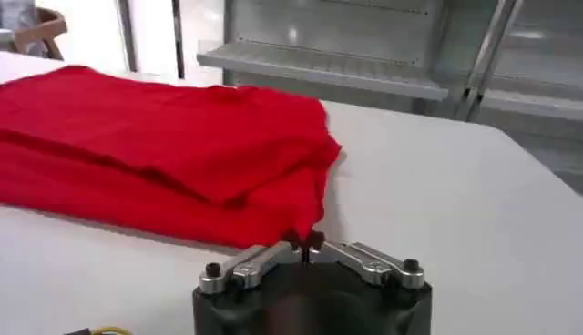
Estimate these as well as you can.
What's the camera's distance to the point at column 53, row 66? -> 588 mm or so.
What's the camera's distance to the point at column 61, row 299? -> 179 mm or so.
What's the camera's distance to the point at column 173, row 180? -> 288 mm or so.
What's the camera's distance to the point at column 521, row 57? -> 1070 mm or so.
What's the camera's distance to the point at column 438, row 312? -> 200 mm or so.
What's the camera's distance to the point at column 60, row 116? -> 375 mm or so.
